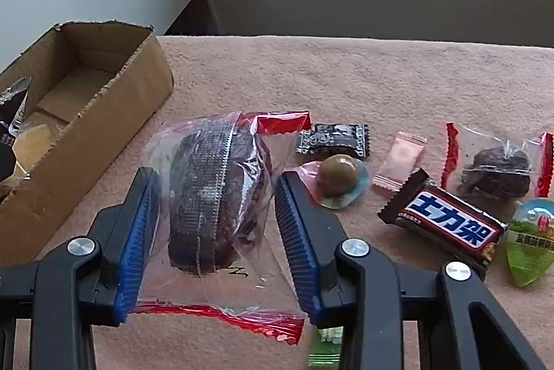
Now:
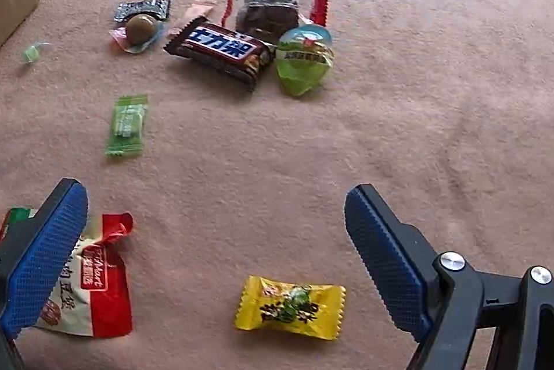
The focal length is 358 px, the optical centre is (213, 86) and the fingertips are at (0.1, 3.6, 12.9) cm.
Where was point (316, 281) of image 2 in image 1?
out of view
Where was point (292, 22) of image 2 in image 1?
[524, 191]
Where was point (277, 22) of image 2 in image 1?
[511, 192]
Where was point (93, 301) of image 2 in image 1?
out of view
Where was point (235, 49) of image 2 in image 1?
[472, 233]
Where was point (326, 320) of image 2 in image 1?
out of view
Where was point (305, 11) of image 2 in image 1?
[535, 176]
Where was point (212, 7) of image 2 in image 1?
[422, 148]
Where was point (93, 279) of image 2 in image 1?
out of view
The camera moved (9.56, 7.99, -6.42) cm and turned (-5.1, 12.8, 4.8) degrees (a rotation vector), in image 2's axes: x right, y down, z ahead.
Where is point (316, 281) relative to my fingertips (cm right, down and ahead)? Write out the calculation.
Same point in image 1: out of view, so can't triangulate
Depth by eye: about 15.0 cm
Right of the camera: about 5.0 cm
Down from the camera: about 9.4 cm
Offset = (right, down, depth) - fingertips = (5.0, 9.4, 15.0) - (0.1, 3.6, 12.9) = (4.9, 5.8, 2.1) cm
Between the fingers? no
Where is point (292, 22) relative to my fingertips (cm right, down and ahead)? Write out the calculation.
Same point in image 1: (524, 191)
Lens distortion: too large to triangulate
Depth by eye: about 25.2 cm
Right of the camera: about 5.8 cm
Down from the camera: about -4.7 cm
Offset = (right, down, depth) - fingertips = (5.8, -4.7, 25.2) - (0.1, 3.6, 12.9) = (5.7, -8.3, 12.3) cm
Between the fingers? no
